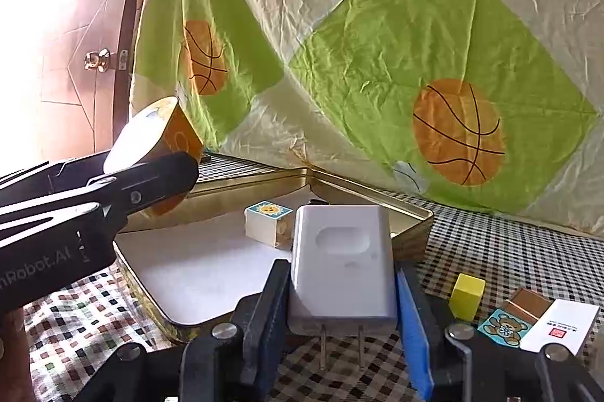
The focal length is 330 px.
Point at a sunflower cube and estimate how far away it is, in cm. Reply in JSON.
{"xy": [268, 223], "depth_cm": 31.3}
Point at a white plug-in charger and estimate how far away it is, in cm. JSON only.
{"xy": [343, 264], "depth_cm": 11.0}
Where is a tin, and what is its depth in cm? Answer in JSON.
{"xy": [411, 230], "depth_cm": 28.9}
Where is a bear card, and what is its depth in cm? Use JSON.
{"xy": [502, 325], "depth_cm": 18.9}
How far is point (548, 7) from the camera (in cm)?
38.6
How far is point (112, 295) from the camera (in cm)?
19.8
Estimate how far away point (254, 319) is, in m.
0.08
